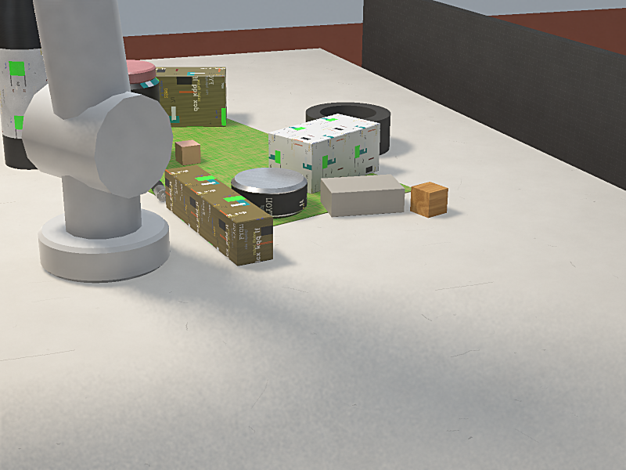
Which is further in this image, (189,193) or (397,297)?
(189,193)

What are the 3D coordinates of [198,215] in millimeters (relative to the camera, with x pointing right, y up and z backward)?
(-119, 21, -1061)

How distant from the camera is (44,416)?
28.83 inches

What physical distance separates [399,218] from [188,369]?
1.304 ft

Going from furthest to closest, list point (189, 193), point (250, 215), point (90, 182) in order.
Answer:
point (189, 193), point (250, 215), point (90, 182)

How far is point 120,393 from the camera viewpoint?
0.76 metres

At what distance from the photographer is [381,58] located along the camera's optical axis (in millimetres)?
2028

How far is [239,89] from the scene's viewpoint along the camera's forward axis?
1707 mm

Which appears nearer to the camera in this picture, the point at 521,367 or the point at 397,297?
the point at 521,367

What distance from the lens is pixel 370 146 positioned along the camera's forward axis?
126.0 cm

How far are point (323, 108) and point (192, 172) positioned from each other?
0.32 m

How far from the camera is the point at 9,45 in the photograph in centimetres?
122.5

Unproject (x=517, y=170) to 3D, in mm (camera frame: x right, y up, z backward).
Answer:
(259, 82, -1298)

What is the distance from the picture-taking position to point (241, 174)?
45.32 inches

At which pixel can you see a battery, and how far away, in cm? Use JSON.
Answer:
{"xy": [160, 191], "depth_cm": 116.2}

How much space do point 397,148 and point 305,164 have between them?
0.23 meters

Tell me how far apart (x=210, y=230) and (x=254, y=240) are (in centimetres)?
6.7

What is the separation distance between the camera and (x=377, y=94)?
1.68 m
